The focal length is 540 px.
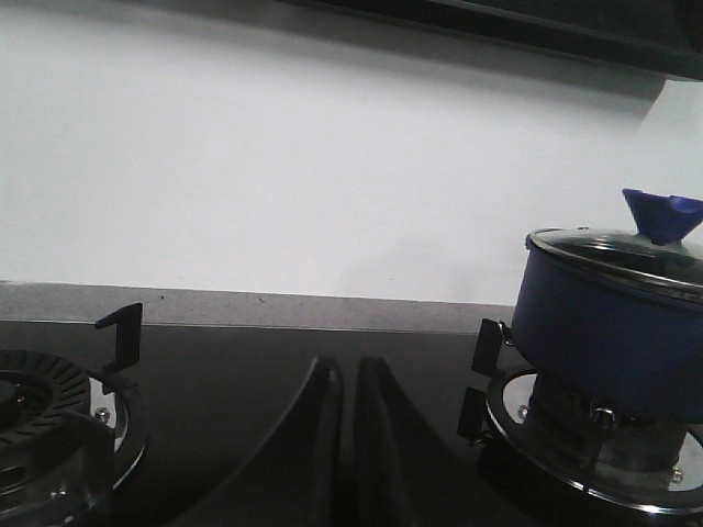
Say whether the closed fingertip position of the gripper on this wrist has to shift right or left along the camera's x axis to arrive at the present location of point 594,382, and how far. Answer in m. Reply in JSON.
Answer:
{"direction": "right", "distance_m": 0.154}

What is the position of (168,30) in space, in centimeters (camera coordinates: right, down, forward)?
(-16.8, -19.4, 50.1)

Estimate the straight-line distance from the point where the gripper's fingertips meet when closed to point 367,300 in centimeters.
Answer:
51.7

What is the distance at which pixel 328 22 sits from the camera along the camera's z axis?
53.5cm

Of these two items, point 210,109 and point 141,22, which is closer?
point 141,22

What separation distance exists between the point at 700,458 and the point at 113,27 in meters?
0.580

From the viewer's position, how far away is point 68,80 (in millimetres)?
494

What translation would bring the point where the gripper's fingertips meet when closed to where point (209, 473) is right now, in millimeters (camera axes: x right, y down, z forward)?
(-85, 106, 210)

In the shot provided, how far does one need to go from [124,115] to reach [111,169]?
0.054m

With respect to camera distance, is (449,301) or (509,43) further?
(449,301)

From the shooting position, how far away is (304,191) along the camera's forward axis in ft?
1.916

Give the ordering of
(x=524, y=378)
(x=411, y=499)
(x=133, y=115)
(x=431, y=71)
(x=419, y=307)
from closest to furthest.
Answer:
1. (x=411, y=499)
2. (x=524, y=378)
3. (x=133, y=115)
4. (x=431, y=71)
5. (x=419, y=307)

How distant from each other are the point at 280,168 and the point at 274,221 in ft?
0.190

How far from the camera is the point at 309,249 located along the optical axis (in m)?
0.607

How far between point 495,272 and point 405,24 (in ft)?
1.040

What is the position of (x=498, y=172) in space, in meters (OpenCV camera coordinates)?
(0.171, -0.081, 0.635)

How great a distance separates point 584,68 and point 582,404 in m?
0.409

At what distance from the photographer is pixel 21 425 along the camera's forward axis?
300 mm

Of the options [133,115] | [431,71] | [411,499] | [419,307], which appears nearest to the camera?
[411,499]

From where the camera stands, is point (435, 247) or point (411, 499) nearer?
point (411, 499)

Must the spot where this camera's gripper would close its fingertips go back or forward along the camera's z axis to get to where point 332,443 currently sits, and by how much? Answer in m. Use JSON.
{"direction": "back", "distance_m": 0.038}

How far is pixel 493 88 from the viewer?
60.3 centimetres

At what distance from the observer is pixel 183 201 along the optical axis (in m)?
0.554

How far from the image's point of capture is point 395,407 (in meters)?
0.088

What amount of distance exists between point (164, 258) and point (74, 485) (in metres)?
0.308

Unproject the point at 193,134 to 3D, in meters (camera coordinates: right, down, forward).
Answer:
(-0.156, -0.106, 0.536)

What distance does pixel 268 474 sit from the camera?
0.222ft
